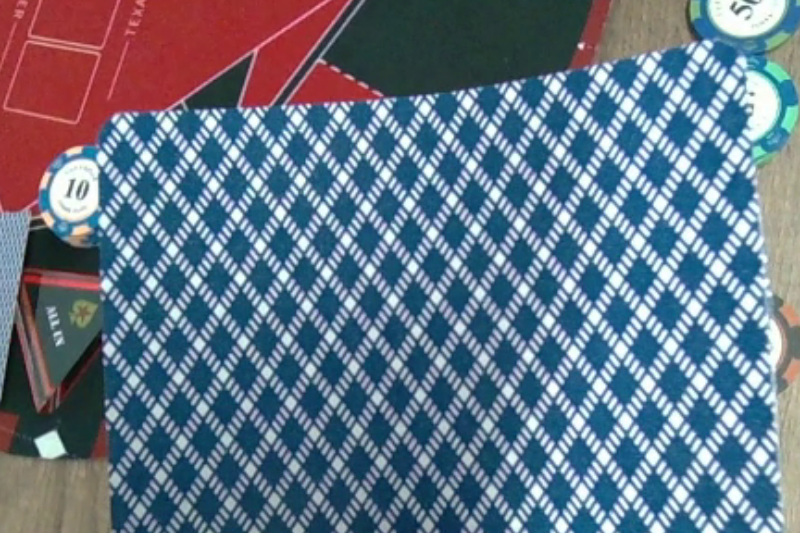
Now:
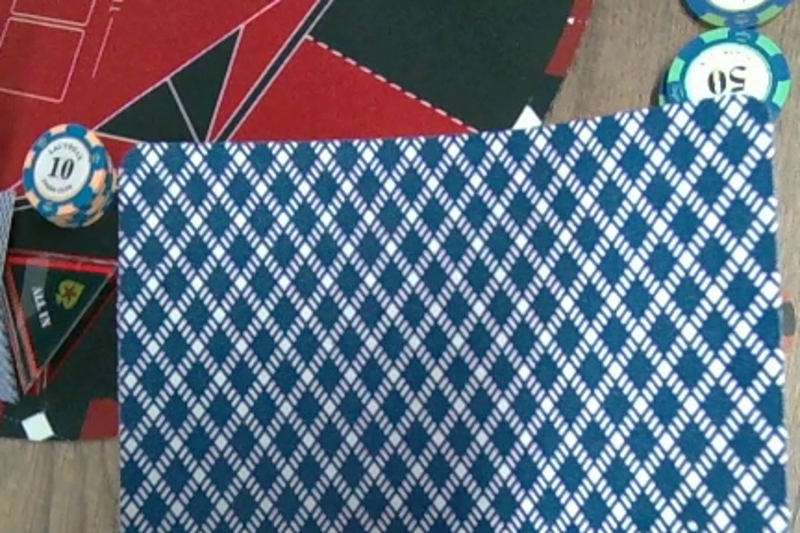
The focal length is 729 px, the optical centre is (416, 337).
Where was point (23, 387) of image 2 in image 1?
[36, 405]
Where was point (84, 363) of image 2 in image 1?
[96, 382]
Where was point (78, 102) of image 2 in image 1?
[94, 125]
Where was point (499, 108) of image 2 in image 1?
hidden
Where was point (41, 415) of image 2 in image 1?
[54, 433]
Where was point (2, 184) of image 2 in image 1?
[18, 204]
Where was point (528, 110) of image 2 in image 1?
hidden
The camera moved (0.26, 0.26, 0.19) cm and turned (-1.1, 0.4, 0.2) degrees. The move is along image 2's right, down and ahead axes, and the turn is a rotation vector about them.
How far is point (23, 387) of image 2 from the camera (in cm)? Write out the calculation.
Same point in image 1: (36, 405)
Lens distortion: small
Corrected for the turn = (36, 405) rotated by (1.1, -0.4, -0.2) degrees = (30, 392)
Parallax in x = 30 − 23 = 7 px, too small to triangulate
Estimated depth ≈ 30.9 cm
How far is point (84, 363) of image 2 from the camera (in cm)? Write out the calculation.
Same point in image 1: (96, 382)
Lens distortion: small
Corrected for the turn = (96, 382) rotated by (1.1, -0.4, -0.2) degrees = (90, 369)
Parallax in x = 90 − 84 = 6 px, too small to triangulate
Estimated depth ≈ 30.9 cm
